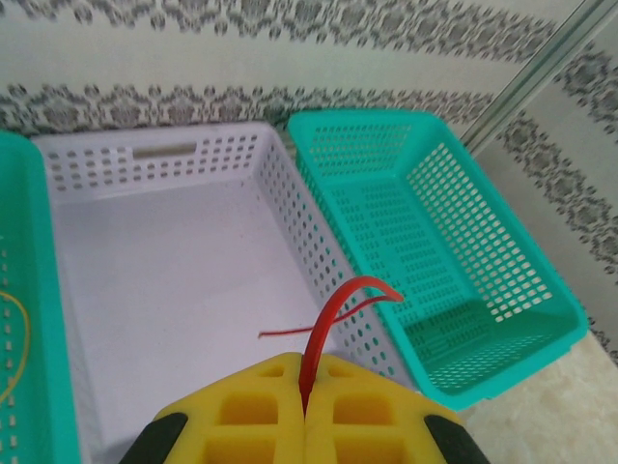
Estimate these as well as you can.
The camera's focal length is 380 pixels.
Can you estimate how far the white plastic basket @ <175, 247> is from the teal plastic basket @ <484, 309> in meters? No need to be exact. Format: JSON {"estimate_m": 0.41}
